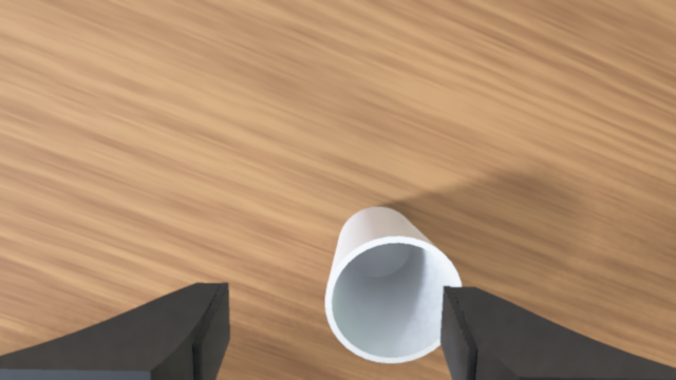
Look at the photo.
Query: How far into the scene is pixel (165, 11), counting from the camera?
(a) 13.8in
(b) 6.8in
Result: (a) 13.8in
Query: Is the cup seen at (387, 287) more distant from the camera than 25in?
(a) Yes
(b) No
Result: (b) No
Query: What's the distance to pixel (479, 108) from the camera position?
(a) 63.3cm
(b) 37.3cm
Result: (b) 37.3cm
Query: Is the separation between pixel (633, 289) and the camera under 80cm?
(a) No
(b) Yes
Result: (b) Yes
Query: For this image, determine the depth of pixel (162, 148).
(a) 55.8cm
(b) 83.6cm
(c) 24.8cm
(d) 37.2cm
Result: (d) 37.2cm
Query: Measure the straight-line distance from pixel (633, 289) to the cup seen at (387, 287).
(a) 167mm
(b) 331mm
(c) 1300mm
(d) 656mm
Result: (a) 167mm
